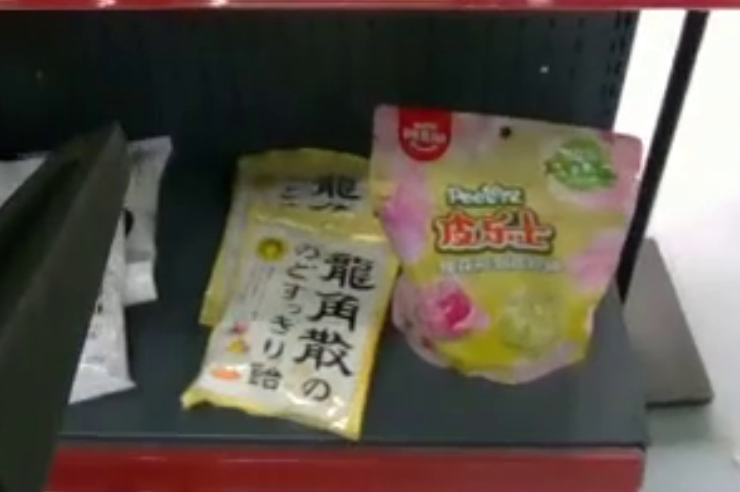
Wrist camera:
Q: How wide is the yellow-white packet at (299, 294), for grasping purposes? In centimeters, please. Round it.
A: 11 cm
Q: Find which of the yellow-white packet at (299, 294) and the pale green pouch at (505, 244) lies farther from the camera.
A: the yellow-white packet
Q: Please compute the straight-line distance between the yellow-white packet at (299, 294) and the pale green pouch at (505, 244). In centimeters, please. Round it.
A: 18 cm
